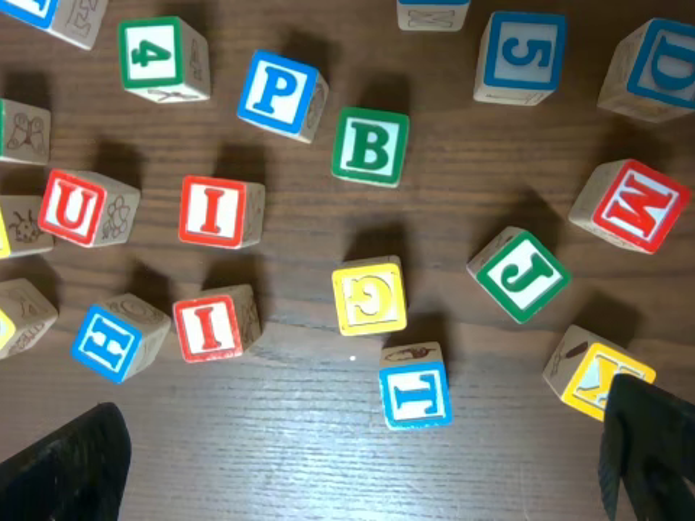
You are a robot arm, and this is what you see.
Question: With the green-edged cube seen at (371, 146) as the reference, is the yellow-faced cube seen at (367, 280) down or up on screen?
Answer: Down

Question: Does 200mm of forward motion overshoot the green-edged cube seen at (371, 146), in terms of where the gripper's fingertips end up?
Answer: Yes

